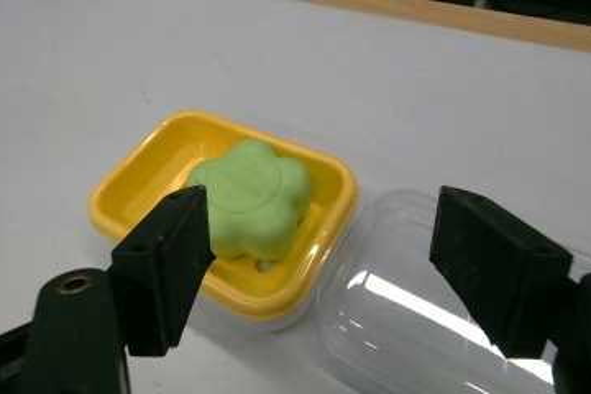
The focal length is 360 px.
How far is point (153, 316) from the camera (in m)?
0.068
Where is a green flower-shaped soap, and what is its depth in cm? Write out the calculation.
Pixel: (258, 184)
Opposite edges: (235, 146), (277, 256)
Size in pixels = sqrt((277 - 235)^2 + (256 - 146)^2) = 118 px
Real size ≈ 6.2 cm
Distance from the camera = focal length * real size / size in pixels = 360 * 6.2 / 118 = 18.9 cm
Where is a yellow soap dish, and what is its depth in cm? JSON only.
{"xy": [132, 184], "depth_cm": 20.7}
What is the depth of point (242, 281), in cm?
18.3
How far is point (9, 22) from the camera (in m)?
0.390
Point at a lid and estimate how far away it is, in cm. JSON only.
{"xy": [399, 332], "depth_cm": 16.9}
